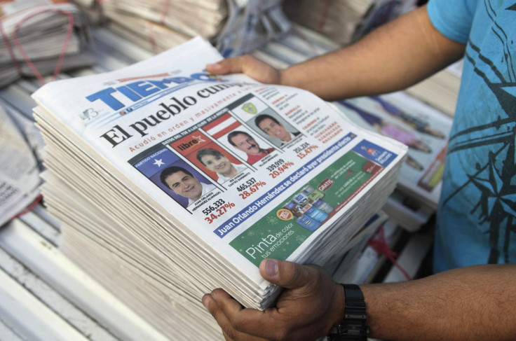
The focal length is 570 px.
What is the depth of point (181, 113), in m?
0.59
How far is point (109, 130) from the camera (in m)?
0.55
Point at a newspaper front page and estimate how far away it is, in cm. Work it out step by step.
Position in the image: (226, 155)
Endpoints: (38, 91), (378, 206)
Span in the image = √((378 - 38)² + (206 - 91)²) = 359 px
Physical span ≈ 36.0 cm
Depth = focal length × physical span / span in the image = 570 × 36.0 / 359 = 57.2 cm
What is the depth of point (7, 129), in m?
0.78
